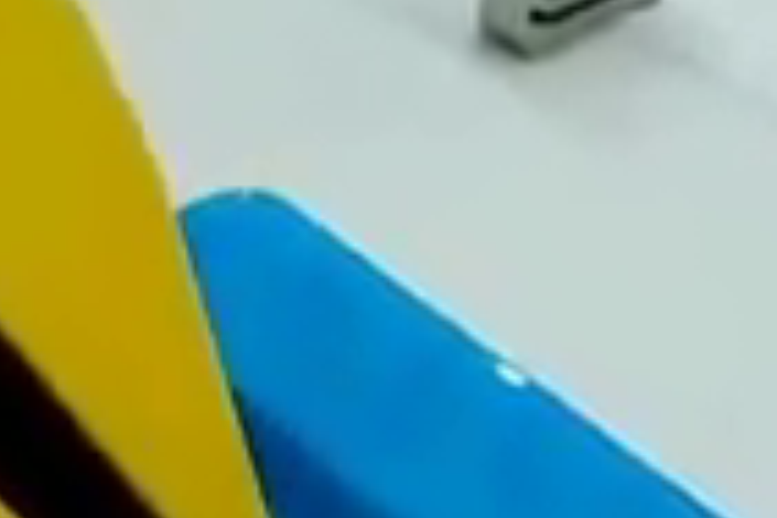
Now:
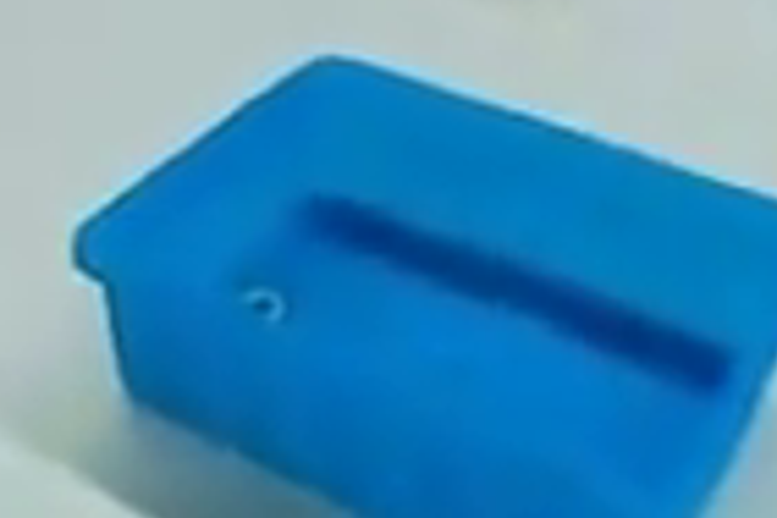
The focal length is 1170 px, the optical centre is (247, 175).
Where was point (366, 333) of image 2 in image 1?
out of view
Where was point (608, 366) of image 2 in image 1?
out of view
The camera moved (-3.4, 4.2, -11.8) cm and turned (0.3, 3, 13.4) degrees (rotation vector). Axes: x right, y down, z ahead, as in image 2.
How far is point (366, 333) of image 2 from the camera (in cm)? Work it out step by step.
Match in image 1: out of view, so can't triangulate
Depth by eye: about 33.5 cm
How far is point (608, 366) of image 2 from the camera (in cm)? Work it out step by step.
Match in image 1: out of view, so can't triangulate
Depth by eye: about 31.7 cm
